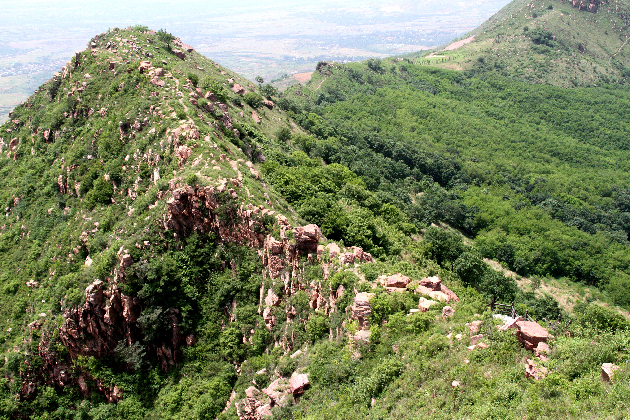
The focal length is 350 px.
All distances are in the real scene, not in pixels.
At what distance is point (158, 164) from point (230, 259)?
14.9m

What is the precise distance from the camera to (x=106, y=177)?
136ft

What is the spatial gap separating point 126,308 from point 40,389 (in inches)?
443

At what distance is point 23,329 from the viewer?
34.2 metres

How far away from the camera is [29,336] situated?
107 ft

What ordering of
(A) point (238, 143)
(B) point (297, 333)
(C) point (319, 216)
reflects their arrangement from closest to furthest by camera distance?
(B) point (297, 333) < (C) point (319, 216) < (A) point (238, 143)

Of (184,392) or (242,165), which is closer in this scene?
(184,392)

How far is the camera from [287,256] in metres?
28.7

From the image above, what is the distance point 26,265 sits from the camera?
133ft

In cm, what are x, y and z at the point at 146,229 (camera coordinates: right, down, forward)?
(-1552, 184, 3212)

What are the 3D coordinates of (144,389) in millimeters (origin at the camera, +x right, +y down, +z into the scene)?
(-14567, 15313, 29672)

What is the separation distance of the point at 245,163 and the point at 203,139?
5122 mm

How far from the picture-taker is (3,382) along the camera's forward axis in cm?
3106

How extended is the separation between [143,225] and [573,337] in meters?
32.9

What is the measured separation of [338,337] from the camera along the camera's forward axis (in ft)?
77.3

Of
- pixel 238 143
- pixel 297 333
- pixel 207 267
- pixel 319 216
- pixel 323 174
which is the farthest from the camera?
pixel 323 174

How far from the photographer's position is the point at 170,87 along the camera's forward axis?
1919 inches

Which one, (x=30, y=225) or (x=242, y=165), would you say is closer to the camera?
(x=242, y=165)

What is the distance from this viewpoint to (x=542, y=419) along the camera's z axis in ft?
40.5

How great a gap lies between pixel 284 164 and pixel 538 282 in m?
54.1

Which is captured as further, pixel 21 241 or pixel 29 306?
pixel 21 241

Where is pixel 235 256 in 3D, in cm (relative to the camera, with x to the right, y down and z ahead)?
(-728, 427, 3180)

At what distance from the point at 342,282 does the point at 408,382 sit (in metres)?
8.40
